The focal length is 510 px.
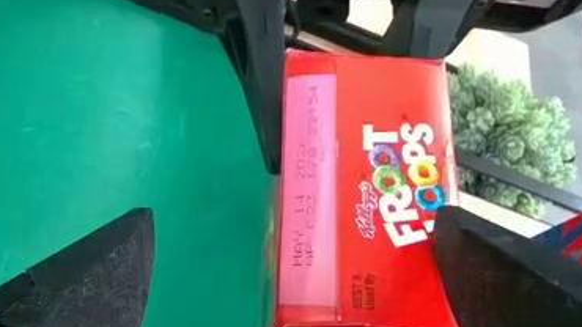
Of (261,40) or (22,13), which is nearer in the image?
(261,40)

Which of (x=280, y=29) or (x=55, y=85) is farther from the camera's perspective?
(x=55, y=85)

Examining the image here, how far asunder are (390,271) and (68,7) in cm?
47.4

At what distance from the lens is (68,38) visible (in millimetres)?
464

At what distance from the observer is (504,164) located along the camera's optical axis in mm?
392

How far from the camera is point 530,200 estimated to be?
38.8cm

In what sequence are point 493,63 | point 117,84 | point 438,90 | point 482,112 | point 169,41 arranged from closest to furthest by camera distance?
point 438,90, point 482,112, point 117,84, point 169,41, point 493,63

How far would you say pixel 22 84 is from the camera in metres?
0.428

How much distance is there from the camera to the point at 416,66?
129 millimetres

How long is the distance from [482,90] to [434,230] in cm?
34.0

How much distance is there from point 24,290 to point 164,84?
428mm

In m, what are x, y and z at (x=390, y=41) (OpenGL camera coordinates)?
(0.038, 0.047, -0.199)

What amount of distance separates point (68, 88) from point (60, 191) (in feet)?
0.328

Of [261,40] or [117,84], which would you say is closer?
[261,40]

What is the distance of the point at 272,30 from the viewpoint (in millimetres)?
162

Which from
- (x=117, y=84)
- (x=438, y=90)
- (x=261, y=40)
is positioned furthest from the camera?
(x=117, y=84)

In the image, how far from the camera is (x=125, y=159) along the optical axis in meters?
0.428

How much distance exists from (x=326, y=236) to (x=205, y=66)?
413 millimetres

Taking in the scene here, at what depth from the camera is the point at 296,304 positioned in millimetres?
111

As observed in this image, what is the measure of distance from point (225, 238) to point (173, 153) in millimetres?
88

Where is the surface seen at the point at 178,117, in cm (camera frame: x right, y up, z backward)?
(-10.4, 4.3, -46.4)

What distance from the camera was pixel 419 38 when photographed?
169mm

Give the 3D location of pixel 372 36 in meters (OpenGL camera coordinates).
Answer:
(0.089, 0.141, -0.571)
